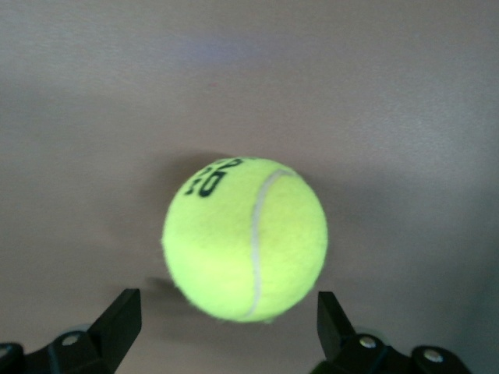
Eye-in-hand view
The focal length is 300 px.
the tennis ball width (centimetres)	7
